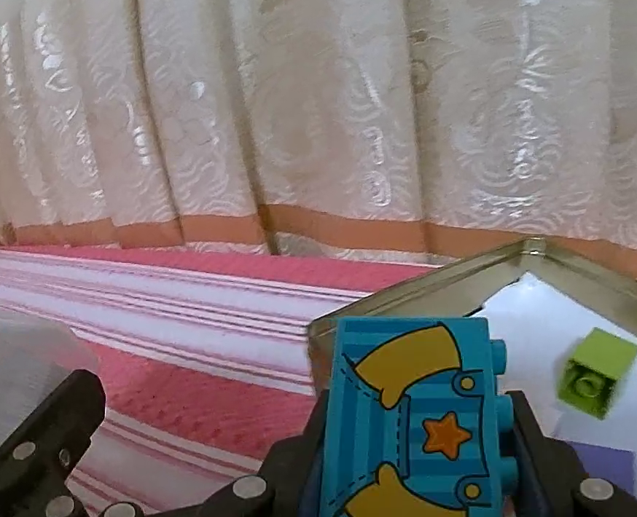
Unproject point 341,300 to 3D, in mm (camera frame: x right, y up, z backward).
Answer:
(18, -32, -347)

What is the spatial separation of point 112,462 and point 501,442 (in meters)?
0.215

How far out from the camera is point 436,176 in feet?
1.192

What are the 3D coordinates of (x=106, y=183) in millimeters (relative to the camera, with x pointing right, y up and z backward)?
(-236, 82, -449)

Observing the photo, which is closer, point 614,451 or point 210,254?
point 614,451

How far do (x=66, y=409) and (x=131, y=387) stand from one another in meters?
0.173

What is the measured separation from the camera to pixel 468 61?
30.9cm

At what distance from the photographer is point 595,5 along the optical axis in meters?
0.244

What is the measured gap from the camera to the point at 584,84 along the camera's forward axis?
0.275m

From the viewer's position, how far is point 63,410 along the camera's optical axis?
109 millimetres

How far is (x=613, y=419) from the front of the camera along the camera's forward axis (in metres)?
0.193

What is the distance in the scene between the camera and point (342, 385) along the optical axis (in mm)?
100

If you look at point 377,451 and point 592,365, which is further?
point 592,365

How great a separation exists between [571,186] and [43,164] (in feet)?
1.858

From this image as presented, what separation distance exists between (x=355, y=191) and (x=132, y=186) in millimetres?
236

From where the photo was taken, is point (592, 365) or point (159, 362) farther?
point (159, 362)

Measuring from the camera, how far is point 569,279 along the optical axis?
0.286 metres

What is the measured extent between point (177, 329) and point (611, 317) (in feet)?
1.040

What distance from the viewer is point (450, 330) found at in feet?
0.342

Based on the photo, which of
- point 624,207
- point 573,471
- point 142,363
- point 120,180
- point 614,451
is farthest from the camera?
point 120,180

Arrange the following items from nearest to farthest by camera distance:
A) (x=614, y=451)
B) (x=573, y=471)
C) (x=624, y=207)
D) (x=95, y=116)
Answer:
(x=573, y=471)
(x=614, y=451)
(x=624, y=207)
(x=95, y=116)

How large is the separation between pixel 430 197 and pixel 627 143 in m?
0.180

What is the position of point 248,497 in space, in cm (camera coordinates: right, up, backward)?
(-1.5, -4.3, -7.4)
